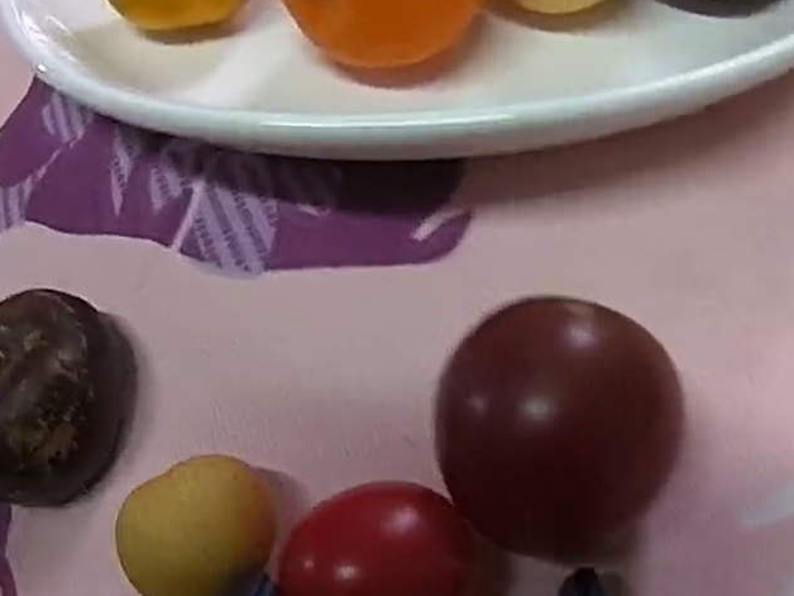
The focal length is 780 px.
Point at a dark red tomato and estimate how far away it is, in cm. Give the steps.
Location: (379, 564)
Edges: (285, 544), (470, 591)
Size in pixels = sqrt((470 - 285)^2 + (591 - 544)^2) = 191 px
Actual size: about 2.9 cm
Distance from the camera = focal length * actual size / size in pixels = 780 * 2.9 / 191 = 11.8 cm
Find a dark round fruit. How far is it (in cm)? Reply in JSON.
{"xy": [36, 394], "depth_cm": 12.9}
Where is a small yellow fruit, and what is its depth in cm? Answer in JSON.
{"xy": [196, 530], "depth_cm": 12.0}
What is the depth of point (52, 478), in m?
0.13
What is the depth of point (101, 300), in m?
0.16
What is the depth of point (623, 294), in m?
0.15
